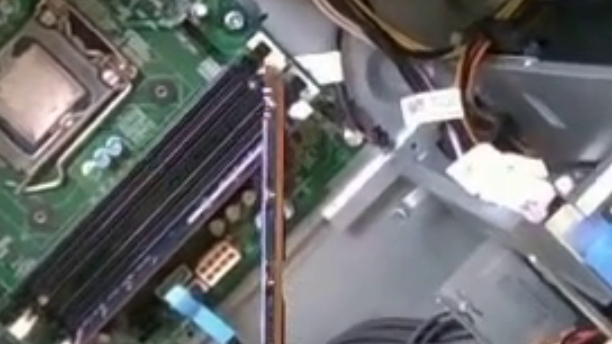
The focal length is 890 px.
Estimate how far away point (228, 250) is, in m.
0.38
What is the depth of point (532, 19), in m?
0.34
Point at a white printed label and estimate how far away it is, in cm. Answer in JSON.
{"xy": [433, 106], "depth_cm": 36.4}
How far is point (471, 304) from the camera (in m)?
0.35
